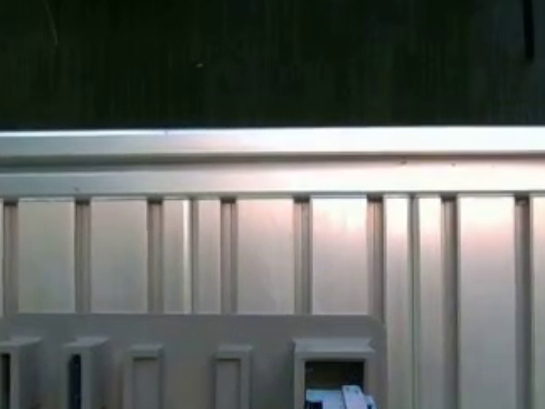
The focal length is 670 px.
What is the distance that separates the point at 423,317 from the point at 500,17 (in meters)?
0.978

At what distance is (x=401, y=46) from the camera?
1192 mm

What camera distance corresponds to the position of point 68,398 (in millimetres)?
322

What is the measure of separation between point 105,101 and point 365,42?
47.3 cm

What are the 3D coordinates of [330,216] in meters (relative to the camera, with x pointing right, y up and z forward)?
(0.032, -0.007, 0.359)

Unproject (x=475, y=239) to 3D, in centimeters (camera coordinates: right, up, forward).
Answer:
(11.0, -1.9, 35.4)

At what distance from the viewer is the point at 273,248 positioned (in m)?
0.359

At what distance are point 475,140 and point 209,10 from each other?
37.15 inches

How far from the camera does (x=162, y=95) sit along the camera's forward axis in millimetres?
1213

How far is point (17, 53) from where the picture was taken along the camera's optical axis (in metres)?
1.240

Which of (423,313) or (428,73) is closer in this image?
(423,313)

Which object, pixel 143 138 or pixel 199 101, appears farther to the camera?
pixel 199 101

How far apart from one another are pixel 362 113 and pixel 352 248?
0.855 meters

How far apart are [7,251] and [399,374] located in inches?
8.78

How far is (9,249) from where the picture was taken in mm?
370

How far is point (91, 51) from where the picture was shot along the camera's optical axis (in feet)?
4.039

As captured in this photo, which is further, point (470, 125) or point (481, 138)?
point (470, 125)

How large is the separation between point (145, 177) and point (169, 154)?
0.018m

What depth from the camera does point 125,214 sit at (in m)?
0.365

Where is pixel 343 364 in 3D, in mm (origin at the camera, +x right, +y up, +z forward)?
(36, -80, 326)

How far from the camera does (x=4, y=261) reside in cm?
36.8
